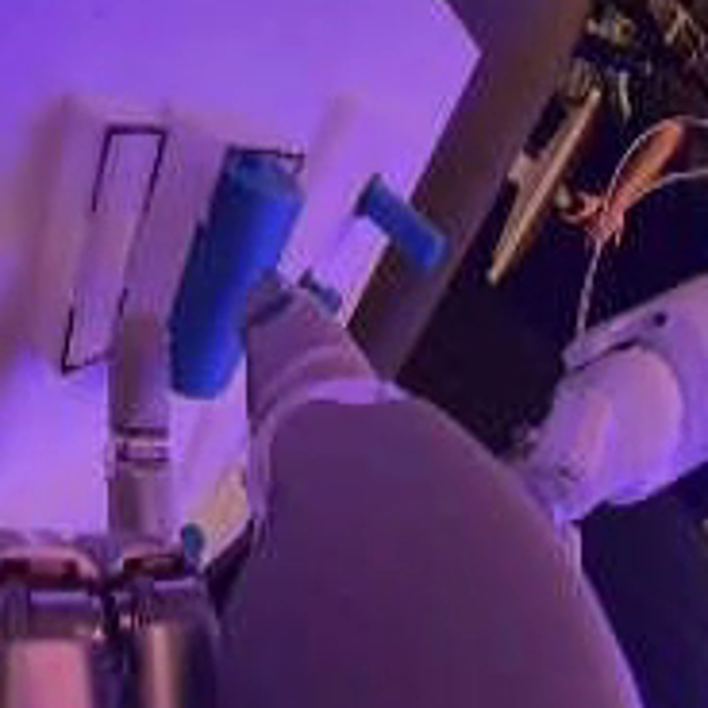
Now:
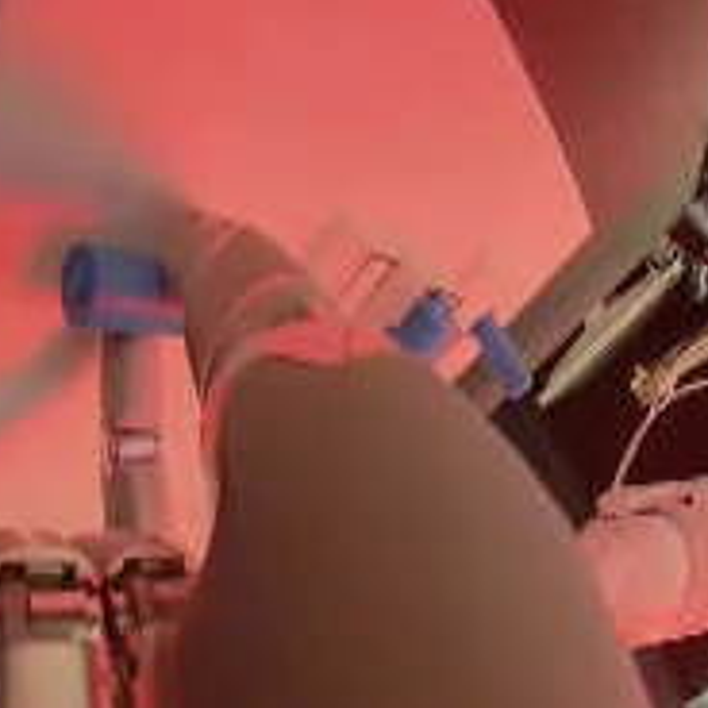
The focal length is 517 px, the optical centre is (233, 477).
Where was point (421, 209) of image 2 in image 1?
[209, 70]
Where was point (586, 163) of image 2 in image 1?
out of view
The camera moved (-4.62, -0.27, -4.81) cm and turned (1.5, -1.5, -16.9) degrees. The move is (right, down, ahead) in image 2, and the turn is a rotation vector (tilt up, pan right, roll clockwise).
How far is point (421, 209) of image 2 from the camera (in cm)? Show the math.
In image 1: (209, 70)
Lens distortion: too large to triangulate
Depth by eye: about 17.0 cm
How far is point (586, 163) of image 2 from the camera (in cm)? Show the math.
In image 1: out of view, so can't triangulate
Depth by eye: about 22.1 cm
